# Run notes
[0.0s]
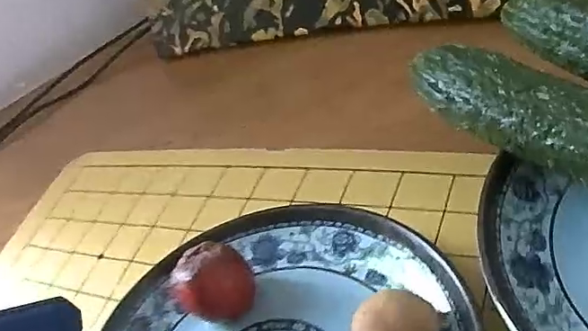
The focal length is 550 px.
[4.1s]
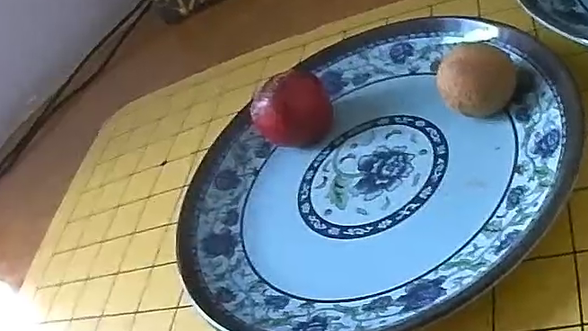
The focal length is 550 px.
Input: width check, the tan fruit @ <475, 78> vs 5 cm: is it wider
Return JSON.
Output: {"result": false}
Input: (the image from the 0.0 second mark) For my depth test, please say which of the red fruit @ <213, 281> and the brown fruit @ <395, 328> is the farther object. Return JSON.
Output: {"result": "red fruit"}
